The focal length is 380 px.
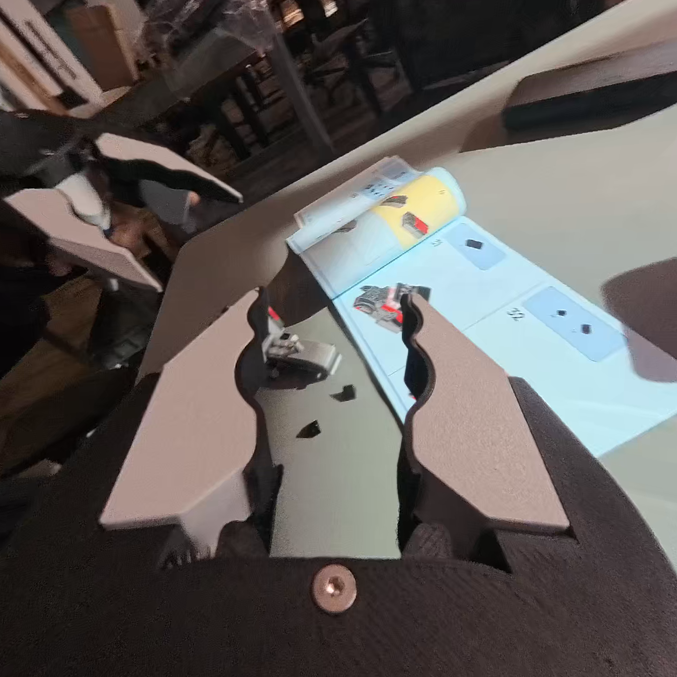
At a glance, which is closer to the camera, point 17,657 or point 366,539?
point 17,657

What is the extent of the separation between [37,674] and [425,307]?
0.112 metres

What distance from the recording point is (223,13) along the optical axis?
130.1 cm

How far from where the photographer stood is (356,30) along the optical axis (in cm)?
100.9

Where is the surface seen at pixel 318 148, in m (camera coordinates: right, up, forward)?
(-0.095, 0.883, 1.723)

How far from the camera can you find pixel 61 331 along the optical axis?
2738mm

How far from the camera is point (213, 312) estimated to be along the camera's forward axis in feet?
1.285

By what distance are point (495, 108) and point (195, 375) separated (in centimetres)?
43.2

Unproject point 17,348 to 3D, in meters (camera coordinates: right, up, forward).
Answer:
(-0.301, -0.008, 0.349)

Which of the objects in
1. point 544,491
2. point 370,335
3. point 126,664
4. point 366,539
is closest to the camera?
point 126,664

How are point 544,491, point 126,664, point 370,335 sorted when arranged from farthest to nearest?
1. point 370,335
2. point 544,491
3. point 126,664

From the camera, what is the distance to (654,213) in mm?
230

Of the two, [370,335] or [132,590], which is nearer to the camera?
[132,590]

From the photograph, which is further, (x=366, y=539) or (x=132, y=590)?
(x=366, y=539)

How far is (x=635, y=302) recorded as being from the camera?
0.203m

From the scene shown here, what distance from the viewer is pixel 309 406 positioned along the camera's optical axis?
0.258m

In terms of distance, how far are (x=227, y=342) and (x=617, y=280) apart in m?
0.222

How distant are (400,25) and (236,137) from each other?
4.823 ft

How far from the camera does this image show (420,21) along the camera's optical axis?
1.090 meters

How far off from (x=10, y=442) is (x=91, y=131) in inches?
13.31

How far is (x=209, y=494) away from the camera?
0.216 feet

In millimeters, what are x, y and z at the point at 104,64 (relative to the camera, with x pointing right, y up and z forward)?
(-1261, 1479, 1977)

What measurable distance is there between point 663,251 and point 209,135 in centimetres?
435.7
